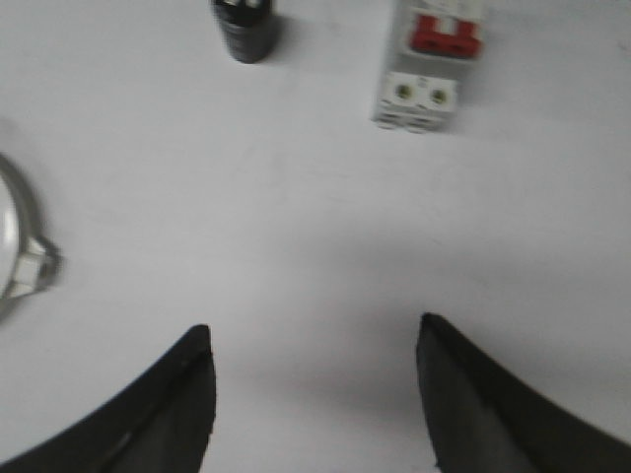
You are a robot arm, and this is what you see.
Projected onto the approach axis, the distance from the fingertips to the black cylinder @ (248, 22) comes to 0.16 meters.
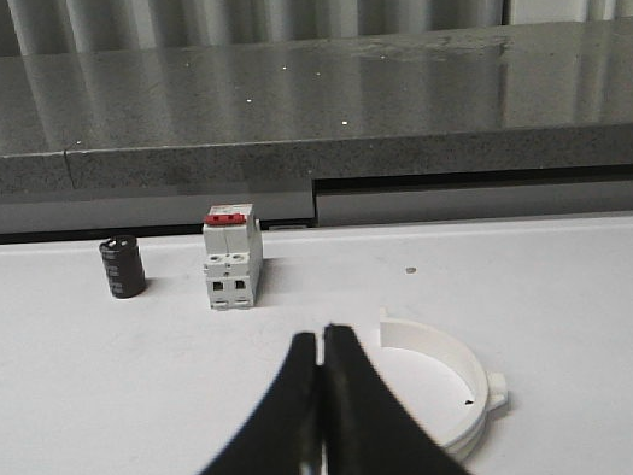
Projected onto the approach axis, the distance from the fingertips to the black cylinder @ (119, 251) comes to 0.35 meters.
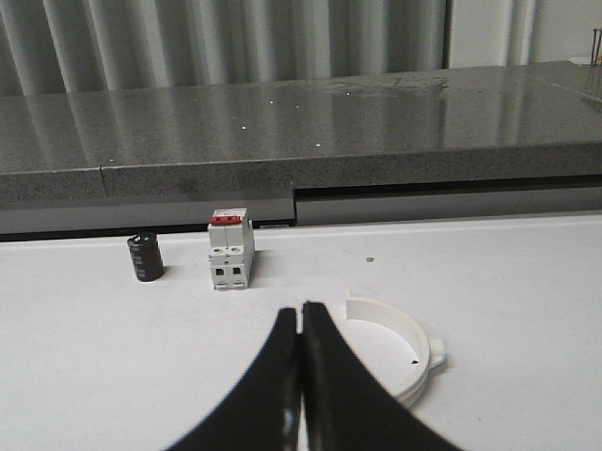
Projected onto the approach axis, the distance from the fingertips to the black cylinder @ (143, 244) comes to 0.35 meters.
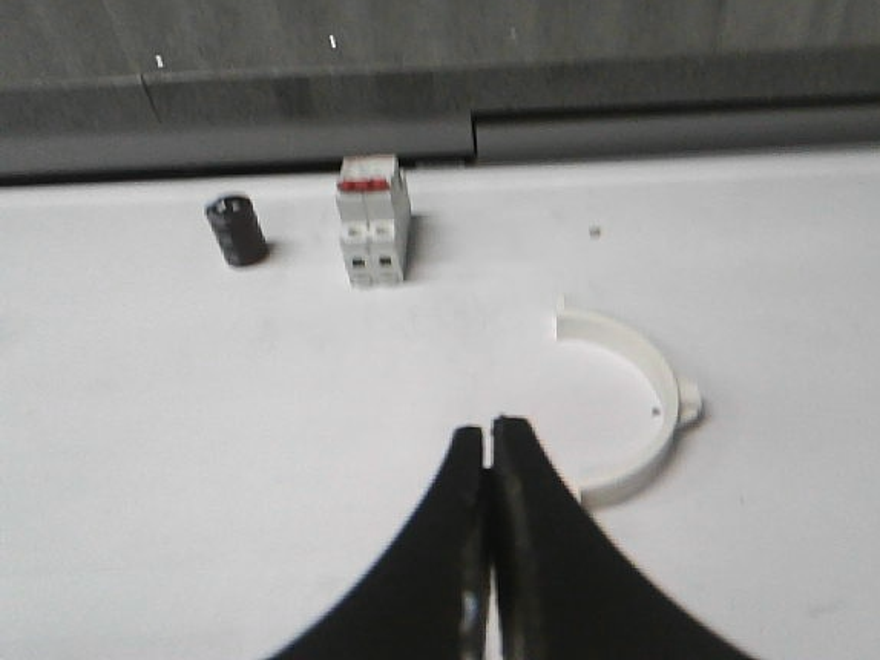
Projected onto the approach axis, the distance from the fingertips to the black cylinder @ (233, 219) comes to 0.38 meters.
